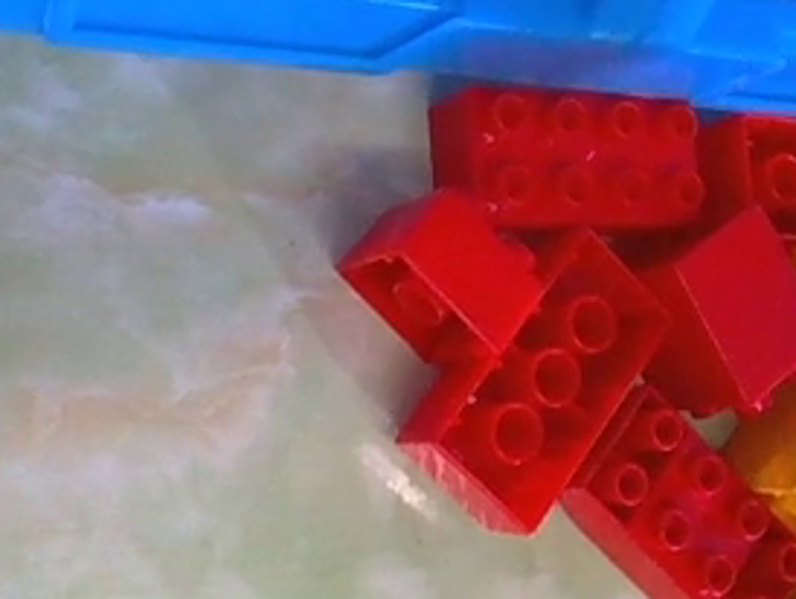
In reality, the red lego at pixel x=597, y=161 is 3.1 cm wide.
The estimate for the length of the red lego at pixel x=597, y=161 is 6.6 cm.
